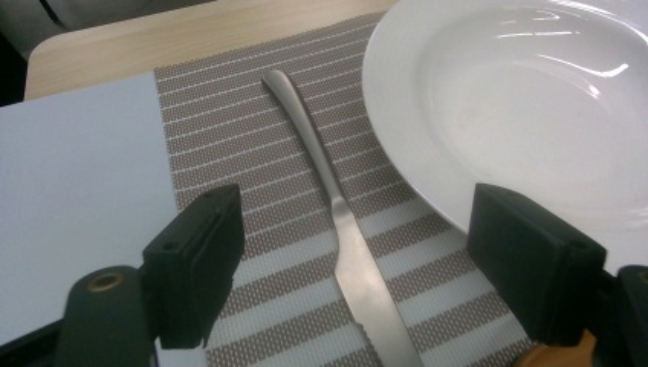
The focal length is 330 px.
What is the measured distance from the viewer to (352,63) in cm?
22.6

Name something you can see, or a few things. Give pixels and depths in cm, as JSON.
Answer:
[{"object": "white deep plate", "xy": [521, 100], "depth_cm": 20.0}, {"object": "striped placemat", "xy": [222, 138], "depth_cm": 19.9}, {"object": "silver table knife", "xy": [344, 222], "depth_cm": 17.1}]

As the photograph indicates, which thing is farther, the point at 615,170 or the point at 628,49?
the point at 628,49

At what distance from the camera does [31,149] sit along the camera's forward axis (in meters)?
0.197

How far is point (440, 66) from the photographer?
0.663 ft

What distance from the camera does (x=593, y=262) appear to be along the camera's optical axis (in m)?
0.065

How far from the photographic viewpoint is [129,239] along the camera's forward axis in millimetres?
171

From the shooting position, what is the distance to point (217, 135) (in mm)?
199

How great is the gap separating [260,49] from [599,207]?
0.222 meters

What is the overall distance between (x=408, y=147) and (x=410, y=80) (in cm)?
4.7

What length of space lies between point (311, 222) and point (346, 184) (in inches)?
1.16

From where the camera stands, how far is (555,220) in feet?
0.245

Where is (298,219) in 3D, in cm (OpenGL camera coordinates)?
(-1.3, -1.9, -17.4)

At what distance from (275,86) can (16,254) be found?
16.6cm

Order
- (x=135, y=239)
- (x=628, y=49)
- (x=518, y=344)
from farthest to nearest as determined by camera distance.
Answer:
(x=628, y=49) → (x=135, y=239) → (x=518, y=344)

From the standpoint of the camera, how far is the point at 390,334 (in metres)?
0.147

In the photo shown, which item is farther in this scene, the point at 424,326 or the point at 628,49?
the point at 628,49

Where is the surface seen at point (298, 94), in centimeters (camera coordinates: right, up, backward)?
(-1.6, 5.7, -20.9)
